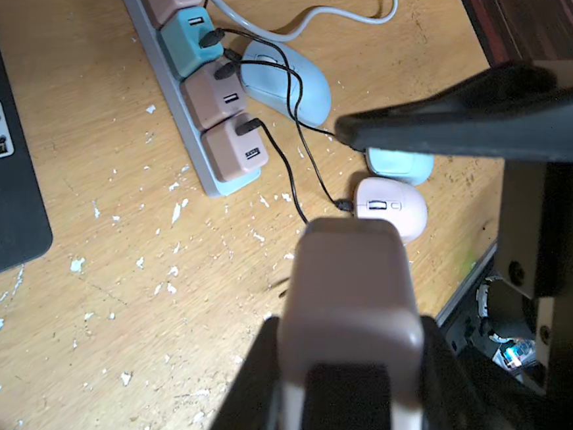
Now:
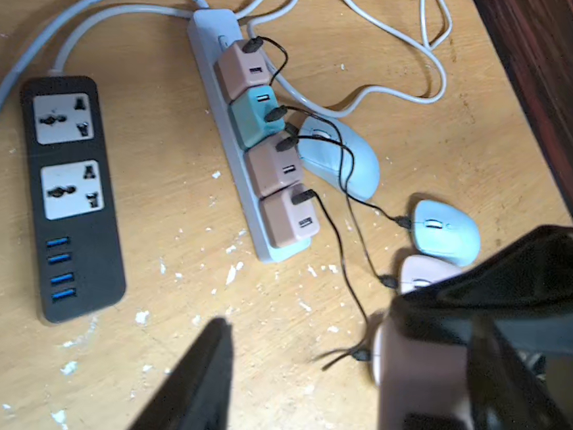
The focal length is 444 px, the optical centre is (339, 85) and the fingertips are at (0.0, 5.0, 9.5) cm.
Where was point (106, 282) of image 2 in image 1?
[28, 233]
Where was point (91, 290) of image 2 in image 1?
[10, 243]
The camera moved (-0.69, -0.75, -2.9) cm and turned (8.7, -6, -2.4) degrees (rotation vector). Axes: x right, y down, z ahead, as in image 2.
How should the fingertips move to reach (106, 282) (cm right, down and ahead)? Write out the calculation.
In image 1: (28, 233)
Lens distortion: small
Corrected for the turn = (28, 233) rotated by (-8.7, 6, 2.4) degrees = (70, 287)
Disparity in x = 70 - 106 = -36 px
Pixels from centre = 70 - 339 = -269 px
Depth = (focal length * move right - pixels from centre * move ahead) / disparity = (444 * (-0.69) - (-269) * (-2.9)) / (-36) = (-306.36 - 780.1) / (-36) = -1086.46 / (-36) = 30.2 cm
Right of the camera: about -15.9 cm
Down from the camera: about 12.6 cm
Offset = (right, down, depth) - fingertips = (-15.9, 12.6, 30.2) - (0.0, 5.0, 9.5) = (-15.9, 7.6, 20.7) cm
Between the fingers? no
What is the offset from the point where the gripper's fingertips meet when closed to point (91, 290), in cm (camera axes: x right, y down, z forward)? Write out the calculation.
In image 1: (10, 243)
Lens distortion: small
Corrected for the turn = (10, 243) rotated by (-8.7, 6, 2.4) degrees = (52, 296)
Disparity in x = 52 - 91 = -39 px
Pixels from centre = 52 - 339 = -287 px
Depth = (focal length * move right - pixels from centre * move ahead) / disparity = (444 * (-0.69) - (-287) * (-2.9)) / (-39) = (-306.36 - 832.3) / (-39) = -1138.66 / (-39) = 29.2 cm
Right of the camera: about -16.4 cm
Down from the camera: about 12.7 cm
Offset = (right, down, depth) - fingertips = (-16.4, 12.7, 29.2) - (0.0, 5.0, 9.5) = (-16.4, 7.7, 19.7) cm
Between the fingers? no
